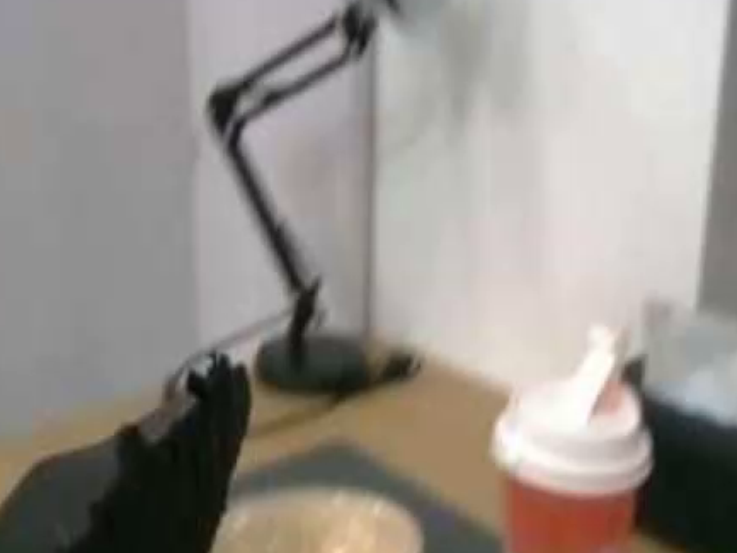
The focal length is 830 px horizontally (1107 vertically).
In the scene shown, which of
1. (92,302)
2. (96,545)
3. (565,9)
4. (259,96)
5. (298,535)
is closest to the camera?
(96,545)

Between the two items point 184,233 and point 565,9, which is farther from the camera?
point 184,233

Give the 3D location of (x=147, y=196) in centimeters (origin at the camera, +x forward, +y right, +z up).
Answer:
(144.1, -34.6, 9.1)

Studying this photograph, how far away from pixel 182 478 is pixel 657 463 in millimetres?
700

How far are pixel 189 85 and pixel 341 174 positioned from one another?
36.5 cm

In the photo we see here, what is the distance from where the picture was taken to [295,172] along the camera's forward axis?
130.2 cm

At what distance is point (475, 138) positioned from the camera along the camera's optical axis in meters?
1.087

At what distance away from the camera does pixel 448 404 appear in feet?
3.345

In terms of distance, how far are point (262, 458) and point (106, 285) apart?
630 mm

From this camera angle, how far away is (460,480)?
849 mm

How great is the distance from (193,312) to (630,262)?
847mm

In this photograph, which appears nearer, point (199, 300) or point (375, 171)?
point (375, 171)

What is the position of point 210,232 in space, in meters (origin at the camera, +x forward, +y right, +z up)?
(1.484, -0.258, 0.051)

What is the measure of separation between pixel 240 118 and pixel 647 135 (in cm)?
51.2

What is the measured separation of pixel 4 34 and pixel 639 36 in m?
0.870

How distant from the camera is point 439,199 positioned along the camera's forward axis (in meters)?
1.144

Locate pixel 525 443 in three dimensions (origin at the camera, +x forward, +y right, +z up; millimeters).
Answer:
(430, 82, -66)

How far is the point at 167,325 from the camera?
1.493 metres

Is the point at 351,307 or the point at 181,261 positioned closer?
the point at 351,307

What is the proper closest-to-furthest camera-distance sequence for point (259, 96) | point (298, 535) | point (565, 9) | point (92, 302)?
point (298, 535)
point (565, 9)
point (259, 96)
point (92, 302)

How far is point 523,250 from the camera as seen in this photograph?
104.0 cm

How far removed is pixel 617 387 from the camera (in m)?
0.451

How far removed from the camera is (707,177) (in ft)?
2.764
